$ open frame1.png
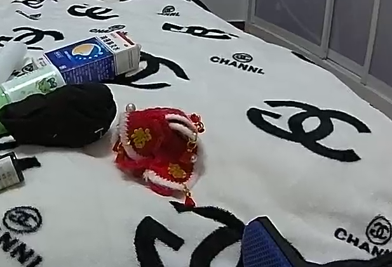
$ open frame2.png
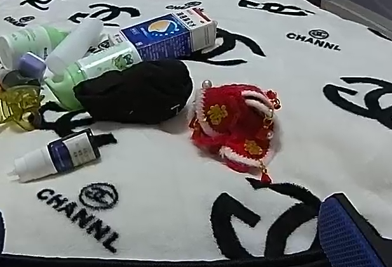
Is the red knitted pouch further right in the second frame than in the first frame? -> Yes
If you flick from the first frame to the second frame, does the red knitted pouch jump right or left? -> Right
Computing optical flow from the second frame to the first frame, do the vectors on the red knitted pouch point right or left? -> Left
